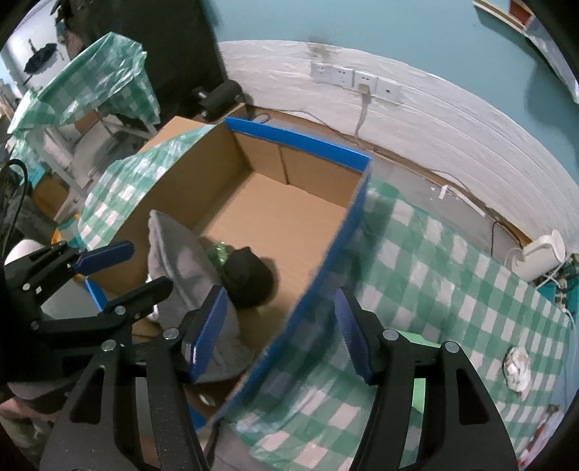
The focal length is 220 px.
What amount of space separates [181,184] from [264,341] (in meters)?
0.238

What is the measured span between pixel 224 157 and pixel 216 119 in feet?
2.398

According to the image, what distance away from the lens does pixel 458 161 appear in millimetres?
582

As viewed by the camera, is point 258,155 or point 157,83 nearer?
point 258,155

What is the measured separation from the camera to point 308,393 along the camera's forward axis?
0.204m

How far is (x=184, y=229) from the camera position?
0.883ft

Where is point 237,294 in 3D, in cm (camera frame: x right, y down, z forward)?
(-4.8, 6.7, 24.1)

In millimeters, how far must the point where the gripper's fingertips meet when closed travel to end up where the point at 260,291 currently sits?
130

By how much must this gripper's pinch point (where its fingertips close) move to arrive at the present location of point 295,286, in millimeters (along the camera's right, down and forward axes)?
(18, 28, 148)

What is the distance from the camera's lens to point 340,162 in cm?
23.7

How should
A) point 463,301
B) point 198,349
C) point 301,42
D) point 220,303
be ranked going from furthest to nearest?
point 301,42 → point 463,301 → point 220,303 → point 198,349

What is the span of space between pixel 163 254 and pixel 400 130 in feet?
2.713

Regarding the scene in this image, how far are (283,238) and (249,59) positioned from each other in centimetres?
91.4

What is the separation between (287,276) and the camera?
285 millimetres

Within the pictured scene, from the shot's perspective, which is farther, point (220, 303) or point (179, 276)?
point (179, 276)

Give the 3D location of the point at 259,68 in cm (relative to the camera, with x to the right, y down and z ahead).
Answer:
(-9.2, -73.3, 78.6)

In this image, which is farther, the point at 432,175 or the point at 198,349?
the point at 432,175

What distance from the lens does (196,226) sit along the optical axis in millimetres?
343

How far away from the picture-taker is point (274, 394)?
8.29 inches

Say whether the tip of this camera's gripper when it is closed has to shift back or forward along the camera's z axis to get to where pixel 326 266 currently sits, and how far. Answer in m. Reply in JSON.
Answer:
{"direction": "forward", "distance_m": 0.076}

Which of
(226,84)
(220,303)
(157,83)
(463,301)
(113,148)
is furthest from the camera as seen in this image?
(113,148)

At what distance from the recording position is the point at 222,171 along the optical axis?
0.345 meters

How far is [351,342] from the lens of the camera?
86mm

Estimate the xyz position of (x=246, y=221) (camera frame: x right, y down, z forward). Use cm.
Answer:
(-5.0, -2.0, 33.5)

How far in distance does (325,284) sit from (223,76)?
1.121 metres

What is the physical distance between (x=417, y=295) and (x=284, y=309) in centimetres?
17.5

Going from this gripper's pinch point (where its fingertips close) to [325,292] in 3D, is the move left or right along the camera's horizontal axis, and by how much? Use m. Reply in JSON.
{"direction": "right", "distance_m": 0.054}
